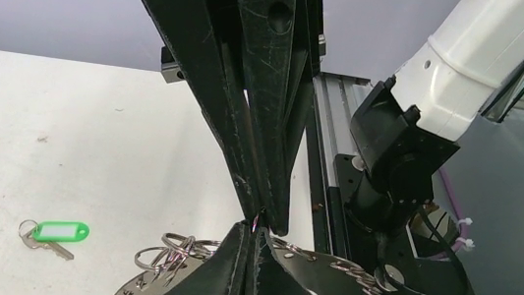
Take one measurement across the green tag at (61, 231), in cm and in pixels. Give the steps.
True size ≈ 4.9 cm
Edges: (33, 231), (88, 231)
Apparent size = 88 - 33 = 55 px
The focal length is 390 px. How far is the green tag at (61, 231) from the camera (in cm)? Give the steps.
Distance = focal length × true size / apparent size = 390 × 4.9 / 55 = 34.7 cm
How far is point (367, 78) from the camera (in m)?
0.639
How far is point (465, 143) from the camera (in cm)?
56.6
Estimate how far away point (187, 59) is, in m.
0.128
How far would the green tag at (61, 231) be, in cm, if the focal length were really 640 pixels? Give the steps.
Distance = focal length × true size / apparent size = 640 × 4.9 / 55 = 57.0 cm
